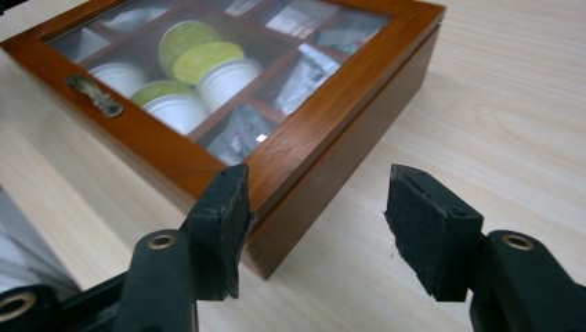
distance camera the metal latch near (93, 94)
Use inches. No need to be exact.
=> About 7 inches
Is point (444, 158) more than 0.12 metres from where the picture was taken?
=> Yes
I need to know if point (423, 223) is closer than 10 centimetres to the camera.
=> Yes
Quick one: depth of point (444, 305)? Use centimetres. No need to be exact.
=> About 15 centimetres
